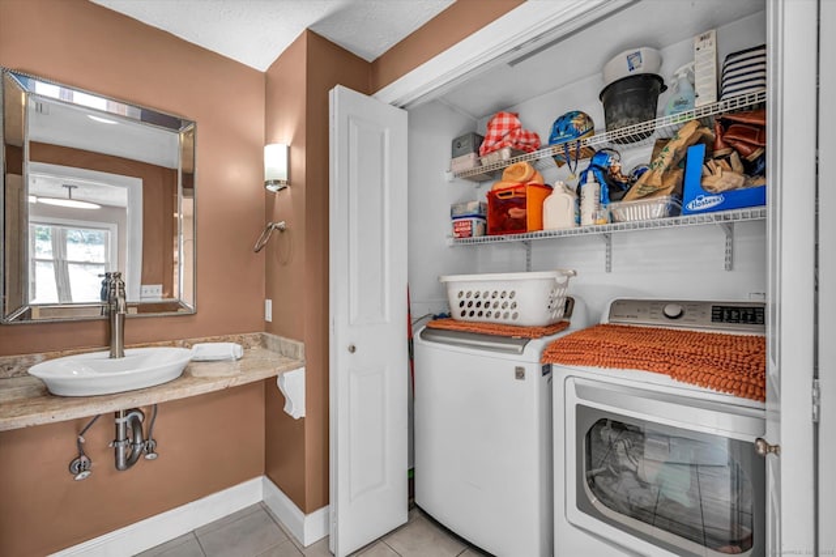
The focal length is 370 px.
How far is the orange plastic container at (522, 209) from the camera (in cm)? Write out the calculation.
Opposite edges: (486, 194), (549, 194)
Physical size: about 34.7 cm
Size in pixels = 549 - 486 = 63 px
Distance = focal length * physical size / size in pixels = 370 * 34.7 / 63 = 203.8 cm
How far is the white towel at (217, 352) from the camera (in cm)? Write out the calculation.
Opposite edges: (191, 352), (243, 350)
Physical size: about 25.3 cm
Size in pixels = sqrt((243 - 191)^2 + (352 - 350)^2) = 52 px
Distance = focal length * physical size / size in pixels = 370 * 25.3 / 52 = 180.0 cm
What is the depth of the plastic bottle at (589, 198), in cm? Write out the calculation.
Opposite edges: (590, 170), (589, 226)
Physical size: about 26.6 cm
Size in pixels = sqrt((590 - 589)^2 + (226 - 170)^2) = 56 px
Distance = focal length * physical size / size in pixels = 370 * 26.6 / 56 = 175.8 cm
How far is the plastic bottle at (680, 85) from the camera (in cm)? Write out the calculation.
Opposite edges: (691, 61), (676, 114)
Physical size: about 24.4 cm
Size in pixels = sqrt((691 - 676)^2 + (114 - 61)^2) = 55 px
Distance = focal length * physical size / size in pixels = 370 * 24.4 / 55 = 164.1 cm
